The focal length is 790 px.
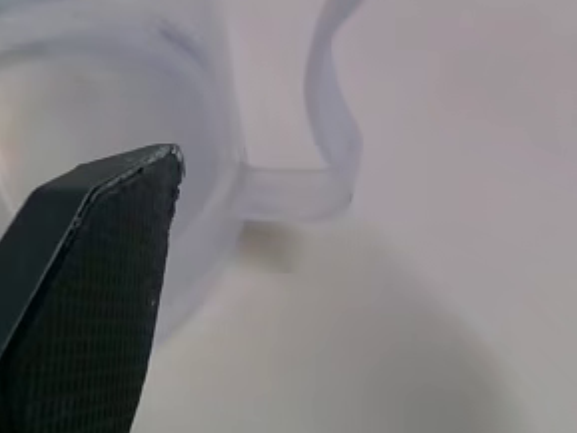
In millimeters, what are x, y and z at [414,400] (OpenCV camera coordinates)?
(23, 33, 147)

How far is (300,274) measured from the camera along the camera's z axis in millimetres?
162

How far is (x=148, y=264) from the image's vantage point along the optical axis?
89mm

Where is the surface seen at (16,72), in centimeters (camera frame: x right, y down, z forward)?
(-6.5, -3.5, 19.1)

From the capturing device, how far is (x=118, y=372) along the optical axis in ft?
0.262

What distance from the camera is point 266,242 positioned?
0.544ft

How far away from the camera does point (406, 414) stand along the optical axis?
0.479 feet

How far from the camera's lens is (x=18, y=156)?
0.180m

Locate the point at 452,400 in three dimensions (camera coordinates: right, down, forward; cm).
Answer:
(3.0, 3.3, 14.7)

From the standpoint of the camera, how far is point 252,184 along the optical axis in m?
0.171

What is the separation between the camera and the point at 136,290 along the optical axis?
85 mm

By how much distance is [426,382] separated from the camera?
14.9 centimetres
